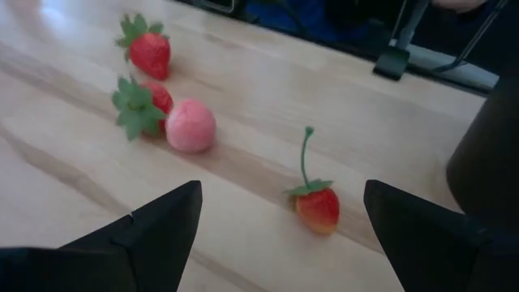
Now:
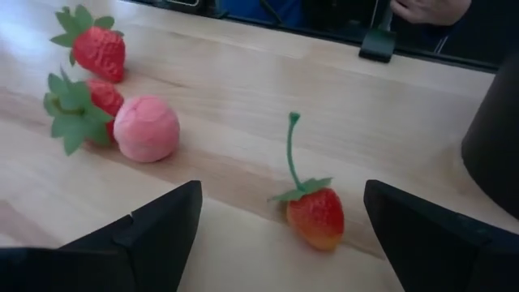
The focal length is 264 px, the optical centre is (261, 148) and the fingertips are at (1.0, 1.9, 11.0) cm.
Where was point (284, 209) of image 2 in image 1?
[294, 201]
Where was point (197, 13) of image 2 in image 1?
[231, 16]
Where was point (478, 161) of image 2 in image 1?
[459, 178]
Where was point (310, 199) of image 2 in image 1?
[315, 195]
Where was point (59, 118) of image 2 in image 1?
[124, 112]
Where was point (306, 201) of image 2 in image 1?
[312, 197]
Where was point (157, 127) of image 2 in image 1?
[202, 127]
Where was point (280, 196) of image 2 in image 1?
[292, 190]
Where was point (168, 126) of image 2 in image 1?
[209, 126]
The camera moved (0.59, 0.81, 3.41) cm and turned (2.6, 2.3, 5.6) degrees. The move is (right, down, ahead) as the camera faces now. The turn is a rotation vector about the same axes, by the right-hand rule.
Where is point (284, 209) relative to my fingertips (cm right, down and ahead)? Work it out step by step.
Match in image 1: (294, 201)
Lens distortion: small
With the camera's turn undone = (294, 201) rotated by (-2.6, -2.3, -5.6) degrees = (289, 210)
Parallax in x = 289 - 284 = 5 px, too small to triangulate
Depth by eye ~ 12.3 cm
Right of the camera = (x - centre x) * depth / focal length = (284 - 261) * 12.3 / 264 = 1.1 cm
Down from the camera = (y - centre y) * depth / focal length = (209 - 148) * 12.3 / 264 = 2.8 cm
From the fingertips = (right, down, depth) - fingertips = (1.1, 2.8, 12.3) - (1.0, 1.9, 11.0) = (0.1, 0.9, 1.3) cm
Between the fingers? maybe
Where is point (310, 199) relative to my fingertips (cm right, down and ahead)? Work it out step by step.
Match in image 1: (315, 195)
Lens distortion: small
With the camera's turn undone = (315, 195) rotated by (-2.6, -2.3, -5.6) degrees = (309, 202)
Parallax in y = 202 - 199 = 3 px, too small to triangulate
Depth by eye ~ 10.7 cm
Right of the camera = (x - centre x) * depth / focal length = (310 - 261) * 10.7 / 264 = 2.0 cm
Down from the camera = (y - centre y) * depth / focal length = (199 - 148) * 10.7 / 264 = 2.1 cm
From the fingertips = (right, down, depth) - fingertips = (2.0, 2.1, 10.7) - (1.0, 1.9, 11.0) = (1.0, 0.2, -0.3) cm
Between the fingers? yes
